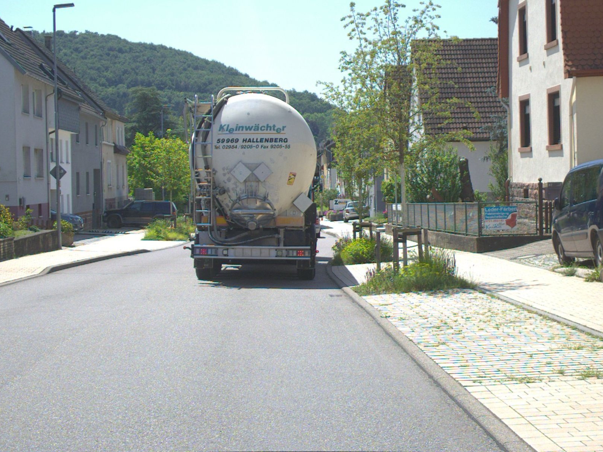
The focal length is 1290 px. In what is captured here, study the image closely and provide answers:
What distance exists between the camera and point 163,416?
918cm

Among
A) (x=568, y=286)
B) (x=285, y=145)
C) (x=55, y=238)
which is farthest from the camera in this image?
(x=55, y=238)

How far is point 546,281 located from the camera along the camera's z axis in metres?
21.7

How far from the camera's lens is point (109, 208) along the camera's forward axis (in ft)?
262

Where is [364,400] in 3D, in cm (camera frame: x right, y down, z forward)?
(49, 134, 1002)

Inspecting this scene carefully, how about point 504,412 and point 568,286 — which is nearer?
point 504,412

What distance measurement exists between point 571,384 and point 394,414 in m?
1.84

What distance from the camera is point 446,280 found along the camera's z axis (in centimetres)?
2153

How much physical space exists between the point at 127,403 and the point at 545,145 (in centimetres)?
3006

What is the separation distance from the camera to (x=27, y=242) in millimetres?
36149

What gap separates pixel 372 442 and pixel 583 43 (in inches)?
1030

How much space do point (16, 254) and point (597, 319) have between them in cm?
2240

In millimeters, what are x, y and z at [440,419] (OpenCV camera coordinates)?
(985, 1357, 9133)

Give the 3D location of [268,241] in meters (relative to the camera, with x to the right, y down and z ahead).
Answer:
(-0.63, 0.29, 24.92)

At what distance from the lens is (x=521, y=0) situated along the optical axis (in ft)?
135

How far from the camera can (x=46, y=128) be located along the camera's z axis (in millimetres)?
57508

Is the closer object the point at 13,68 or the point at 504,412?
the point at 504,412

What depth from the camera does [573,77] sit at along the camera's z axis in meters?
34.6

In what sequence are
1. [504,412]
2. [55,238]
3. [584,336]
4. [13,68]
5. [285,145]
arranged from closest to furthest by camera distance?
1. [504,412]
2. [584,336]
3. [285,145]
4. [55,238]
5. [13,68]

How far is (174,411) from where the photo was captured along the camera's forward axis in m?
9.37

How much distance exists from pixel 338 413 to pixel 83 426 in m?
1.84

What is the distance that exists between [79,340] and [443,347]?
3.99 metres

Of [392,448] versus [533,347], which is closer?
[392,448]
